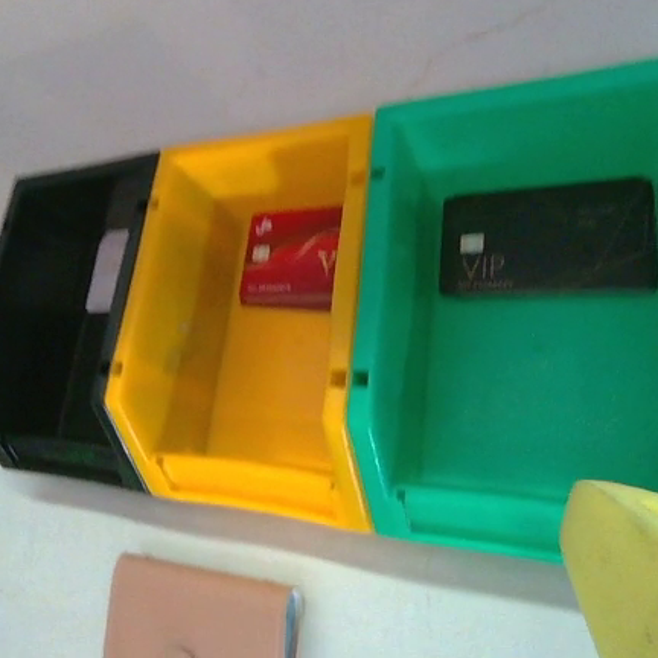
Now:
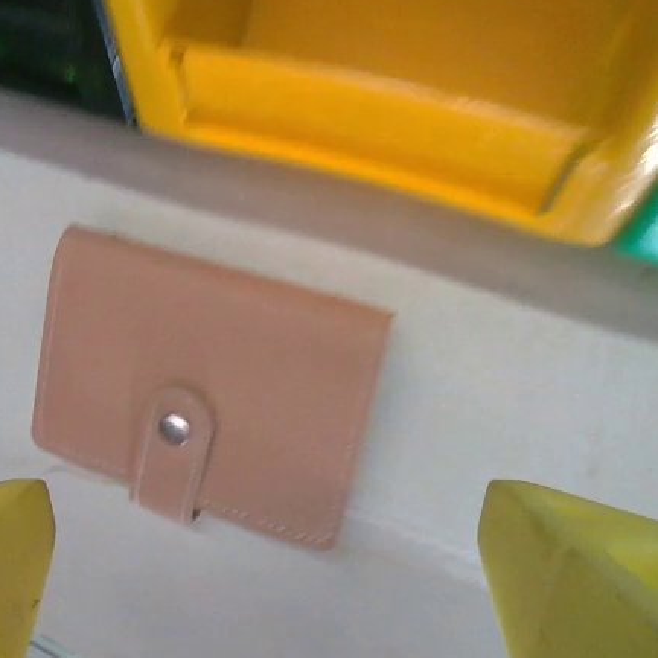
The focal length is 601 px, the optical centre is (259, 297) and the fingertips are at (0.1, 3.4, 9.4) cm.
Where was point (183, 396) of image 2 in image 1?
[181, 656]
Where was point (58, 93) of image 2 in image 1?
[114, 481]
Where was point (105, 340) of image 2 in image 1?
[139, 622]
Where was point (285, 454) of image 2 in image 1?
out of view
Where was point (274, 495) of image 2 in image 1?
out of view
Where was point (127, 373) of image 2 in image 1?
[151, 643]
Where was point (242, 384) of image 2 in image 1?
[215, 642]
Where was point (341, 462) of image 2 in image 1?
out of view
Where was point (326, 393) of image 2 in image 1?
[261, 643]
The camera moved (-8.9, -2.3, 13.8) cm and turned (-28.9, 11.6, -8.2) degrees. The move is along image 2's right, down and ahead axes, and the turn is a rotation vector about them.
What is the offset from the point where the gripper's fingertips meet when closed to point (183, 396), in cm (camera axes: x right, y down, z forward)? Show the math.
Same point in image 1: (181, 656)
Lens distortion: small
With the camera's turn undone = (181, 656) rotated by (28.9, -11.6, 8.2) degrees = (45, 305)
Parallax in x = 45 − 183 = -138 px
Pixels from centre = 45 − 259 = -214 px
Depth = (focal length × move right − pixels from centre × move ahead) / parallax = (601 × (-8.9) − (-214) × 13.8) / (-138) = (-5348.9 − (-2953.2)) / (-138) = -2395.7 / (-138) = 17.4 cm
Right of the camera = (x − centre x) × depth / focal length = (183 − 259) × 17.4 / 601 = -2.2 cm
Down from the camera = (y − centre y) × depth / focal length = (396 − 297) × 17.4 / 601 = 2.9 cm
From the fingertips = (right, down, depth) − fingertips = (-2.2, 2.9, 17.4) − (0.1, 3.4, 9.4) = (-2.3, -0.5, 8.0) cm
Between the fingers? no
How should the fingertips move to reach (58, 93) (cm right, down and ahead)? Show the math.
Same point in image 1: (114, 481)
Lens distortion: small
With the camera's turn undone = (114, 481) rotated by (28.9, -11.6, 8.2) degrees = (-26, 139)
Parallax in x = -26 − 58 = -84 px
Pixels from centre = -26 − 259 = -285 px
Depth = (focal length × move right − pixels from centre × move ahead) / parallax = (601 × (-8.9) − (-285) × 13.8) / (-84) = (-5348.9 − (-3933)) / (-84) = -1415.9 / (-84) = 16.9 cm
Right of the camera = (x − centre x) × depth / focal length = (58 − 259) × 16.9 / 601 = -5.7 cm
Down from the camera = (y − centre y) × depth / focal length = (93 − 297) × 16.9 / 601 = -5.7 cm
From the fingertips = (right, down, depth) − fingertips = (-5.7, -5.7, 16.9) − (0.1, 3.4, 9.4) = (-5.8, -9.1, 7.5) cm
Between the fingers? no
